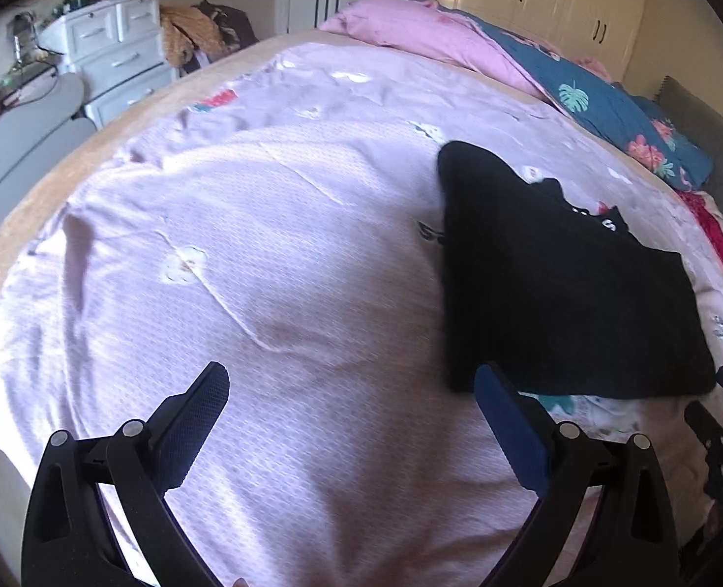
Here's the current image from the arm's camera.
(1) Depth reading at the point at [529, 447], in cm? A rough figure will do. Answer in JSON.
Solution: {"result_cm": 7}
(2) The point at [303, 176] or the point at [408, 317]: which one is nearer the camera? Answer in JSON.
Solution: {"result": "point at [408, 317]"}
(3) closest to cam between the point at [371, 418] and the point at [147, 79]? Answer in JSON.
Solution: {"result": "point at [371, 418]"}
(4) In three-dimensional space, how far apart are the point at [529, 447] and the point at [147, 79], in cm? A rough figure will do. Answer in JSON.
Solution: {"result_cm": 160}
(5) Please verify whether the lens is less than 53 centimeters from the point at [432, 37]. Answer in JSON.
Solution: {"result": false}
